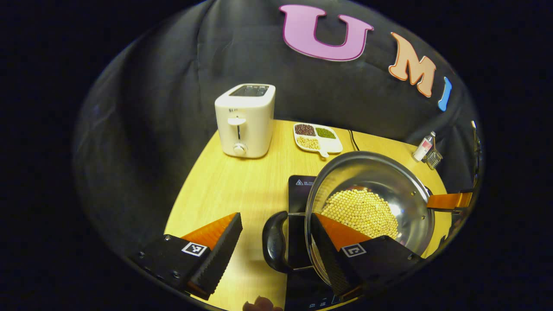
Which is the far one, the steel pot at 376,172 or the spot at 212,122?
Answer:
The spot at 212,122.
Distance to the white toaster at 245,121 exceeds distance to the black induction cooktop at 299,190 by how much? Give it in centimetres.
Answer:
4.4 centimeters.
How far does the spot at 189,127 lie from the point of view of this shot? Give it in centimetres.
Answer:
47.8 centimeters.
Along the viewing direction, how far away is the spot at 199,236? Give it in centimetres.
Answer:
8.3 centimeters.
Does the spot at 203,96 lie beyond 80 centimeters of the camera?
Answer:
No.
How far away from the viewer does the spot at 258,230 sit? Give it in centimetres.
Answer:
21.2 centimeters.
how far is it the steel pot at 376,172 to the white toaster at 245,121
Give it in centimetres.
Answer:
28.5 centimeters.
If I'm looking through this camera, how far away is the spot at 221,227? Give it in centimetres.
Answer:
10.5 centimeters.
